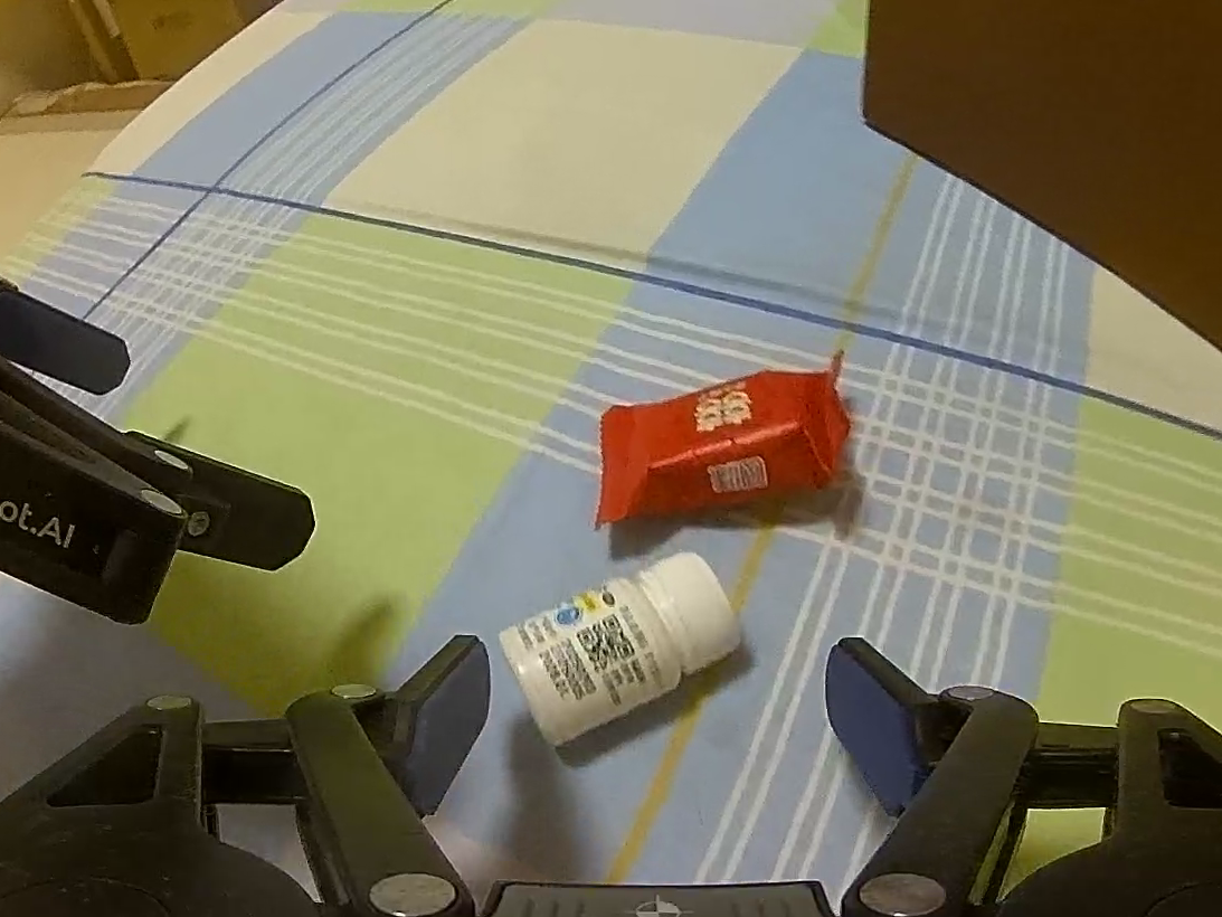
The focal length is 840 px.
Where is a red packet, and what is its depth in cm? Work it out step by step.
Pixel: (725, 442)
Endpoints: (601, 472), (849, 418)
Span in the image = √((849 - 601)² + (472 - 418)²) = 254 px
Physical span ≈ 6.3 cm
Distance from the camera = focal length × physical span / span in the image = 840 × 6.3 / 254 = 20.8 cm
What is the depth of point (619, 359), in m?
0.25
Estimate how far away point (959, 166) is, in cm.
28.8
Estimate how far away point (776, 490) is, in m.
0.22
